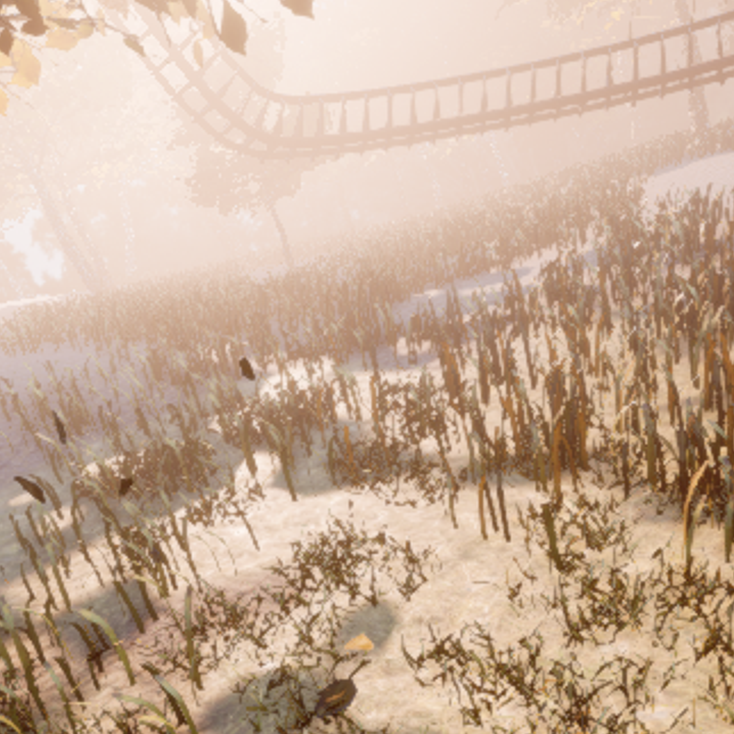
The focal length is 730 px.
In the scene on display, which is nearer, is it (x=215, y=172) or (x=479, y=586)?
(x=479, y=586)

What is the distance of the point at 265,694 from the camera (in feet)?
21.2

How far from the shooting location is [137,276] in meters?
73.8

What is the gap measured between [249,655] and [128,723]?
131 centimetres

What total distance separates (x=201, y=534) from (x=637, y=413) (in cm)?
637

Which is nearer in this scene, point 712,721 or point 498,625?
point 712,721

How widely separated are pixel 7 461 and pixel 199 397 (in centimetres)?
433

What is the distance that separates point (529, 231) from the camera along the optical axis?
27.4 m

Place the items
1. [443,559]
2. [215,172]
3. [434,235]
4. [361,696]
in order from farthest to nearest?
1. [215,172]
2. [434,235]
3. [443,559]
4. [361,696]

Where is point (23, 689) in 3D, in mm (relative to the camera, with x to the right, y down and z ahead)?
(-3747, 3507, 7289)

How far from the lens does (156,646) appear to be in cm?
766

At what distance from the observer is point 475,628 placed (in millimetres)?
6873

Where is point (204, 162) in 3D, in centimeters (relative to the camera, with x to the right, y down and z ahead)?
(-830, -981, 3918)

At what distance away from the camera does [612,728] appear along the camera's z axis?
516cm

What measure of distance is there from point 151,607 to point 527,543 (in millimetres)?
4406

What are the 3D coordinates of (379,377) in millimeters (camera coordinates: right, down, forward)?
(233, 323, 15003)

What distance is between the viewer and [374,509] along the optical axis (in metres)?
10.0

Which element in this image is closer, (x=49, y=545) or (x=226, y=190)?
(x=49, y=545)

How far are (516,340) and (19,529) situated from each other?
1063 cm

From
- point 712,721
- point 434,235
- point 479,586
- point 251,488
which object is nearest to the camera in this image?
point 712,721

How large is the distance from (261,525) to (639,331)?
6.83 meters

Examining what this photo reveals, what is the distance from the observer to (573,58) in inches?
1158

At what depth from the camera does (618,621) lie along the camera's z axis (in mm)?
6507
